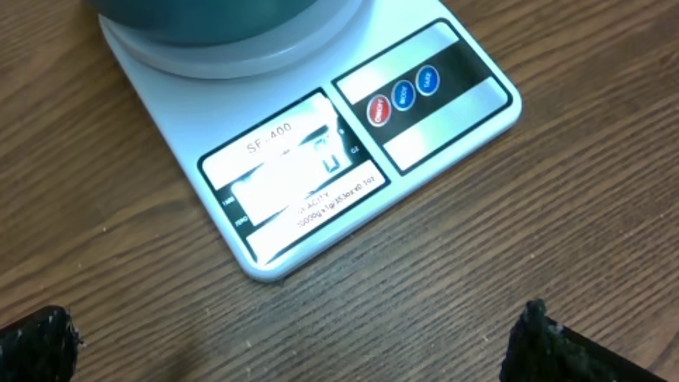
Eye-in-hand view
far object point (647, 204) vs point (345, 375)	Point (647, 204).
sensor-to-point (20, 100) distance	23.1cm.
point (488, 261) depth from viewpoint	20.7cm.
real distance point (647, 204) to point (488, 261)	7.9cm.
point (148, 174) z distance from camera	21.8cm.
point (658, 268) camera distance	20.8cm.
depth of point (600, 301)	20.3cm.
Euclidean point (148, 174)–point (345, 375)	13.0cm.
